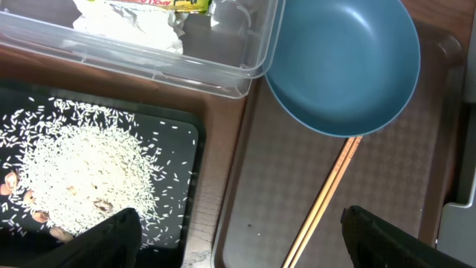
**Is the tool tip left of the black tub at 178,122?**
No.

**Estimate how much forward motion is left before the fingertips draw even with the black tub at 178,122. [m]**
0.210 metres.

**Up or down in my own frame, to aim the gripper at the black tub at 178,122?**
Down.

